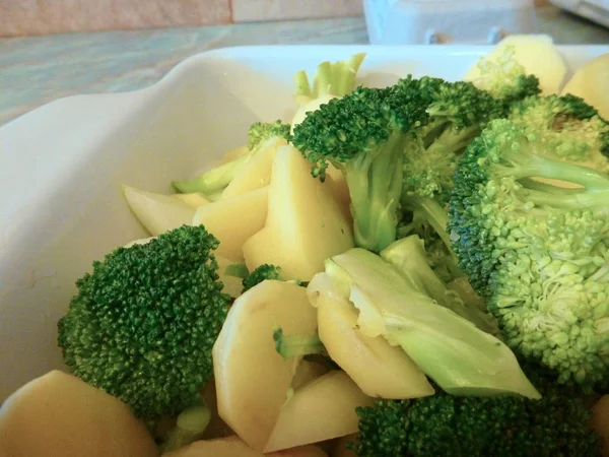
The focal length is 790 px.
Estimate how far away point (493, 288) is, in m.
0.208
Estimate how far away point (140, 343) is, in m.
0.207
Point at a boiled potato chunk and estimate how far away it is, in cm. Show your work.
Location: (259, 357)
Edges: (241, 437), (277, 282)
Size in the image = sqrt((277 - 241)^2 + (437 - 282)^2) = 159 px
Actual size: about 4.0 cm
Depth = focal length * actual size / size in the image = 790 * 4.0 / 159 = 19.9 cm
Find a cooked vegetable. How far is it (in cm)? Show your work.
Location: (425, 329)
Edges: (328, 260), (537, 396)
Size in the image = sqrt((537 - 328)^2 + (396 - 260)^2) = 249 px
Actual size: about 6.2 cm
Depth = focal length * actual size / size in the image = 790 * 6.2 / 249 = 19.7 cm
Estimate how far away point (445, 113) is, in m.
0.250
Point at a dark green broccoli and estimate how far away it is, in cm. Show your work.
Location: (147, 321)
Edges: (113, 394), (198, 225)
Size in the image = sqrt((198 - 113)^2 + (394 - 225)^2) = 189 px
Actual size: about 5.0 cm
Depth = focal length * actual size / size in the image = 790 * 5.0 / 189 = 20.9 cm
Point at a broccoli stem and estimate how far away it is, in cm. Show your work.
Location: (377, 193)
Edges: (369, 250), (391, 135)
Size in the image = sqrt((391 - 369)^2 + (250 - 135)^2) = 117 px
Actual size: about 3.5 cm
Depth = focal length * actual size / size in the image = 790 * 3.5 / 117 = 23.6 cm
